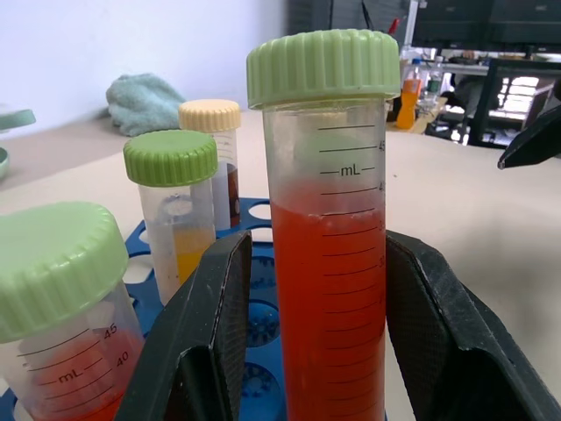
How far is the yellow tube at pixel (x=178, y=210) from me, looking through this camera?
Options: 6.7 centimeters | 20.5 centimeters | 9.8 centimeters | 14.1 centimeters
14.1 centimeters
Estimate the real-world distance between the yellow tube at pixel (x=178, y=210) and the red tube at pixel (x=325, y=263).
Options: 3.8 centimeters | 8.2 centimeters
8.2 centimeters
Give me the range from the camera to the red tube at pixel (x=325, y=263).
Options: 8.0 centimeters | 15.9 centimeters
8.0 centimeters
What's the depth to the point at (x=314, y=403)?
Options: 9.2 centimeters | 18.2 centimeters
9.2 centimeters
